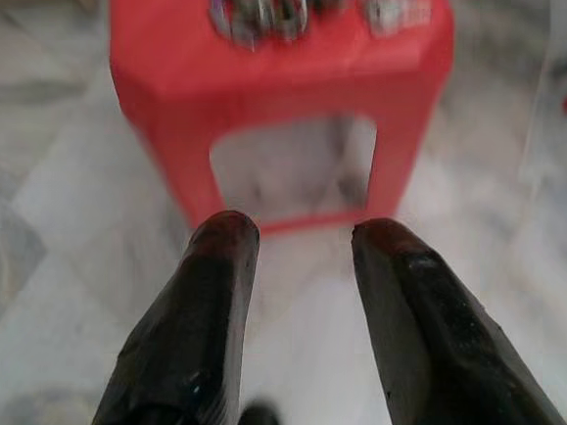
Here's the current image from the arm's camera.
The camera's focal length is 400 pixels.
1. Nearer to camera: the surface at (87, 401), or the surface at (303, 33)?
surface at (303, 33)
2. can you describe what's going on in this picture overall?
two black gripper fingers reach in from the bottom of a blurry view, over a pale, marble-like surface with grey patches. ahead of them is a red, stool-like object with an opening in its side and some small shiny or dark things on top.
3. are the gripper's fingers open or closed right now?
they're open, with a clear gap between them.
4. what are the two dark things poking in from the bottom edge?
the gripper's black fingers
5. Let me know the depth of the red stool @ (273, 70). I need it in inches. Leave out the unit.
11.7
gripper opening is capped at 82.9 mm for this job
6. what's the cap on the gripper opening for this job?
82.9 mm
